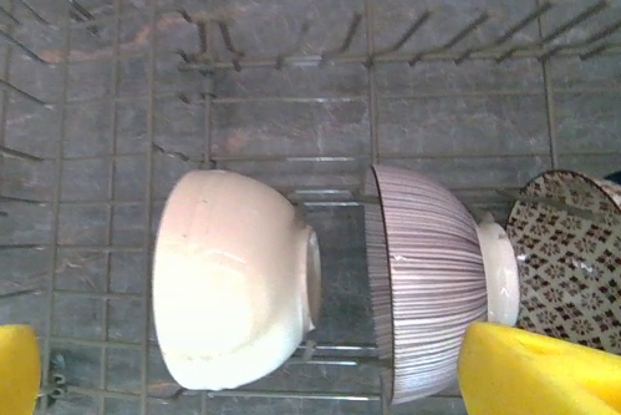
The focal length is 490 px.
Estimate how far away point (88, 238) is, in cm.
35.6
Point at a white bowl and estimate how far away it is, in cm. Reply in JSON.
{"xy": [237, 268], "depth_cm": 21.5}
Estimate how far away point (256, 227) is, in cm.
22.7
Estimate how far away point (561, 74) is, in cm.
33.9
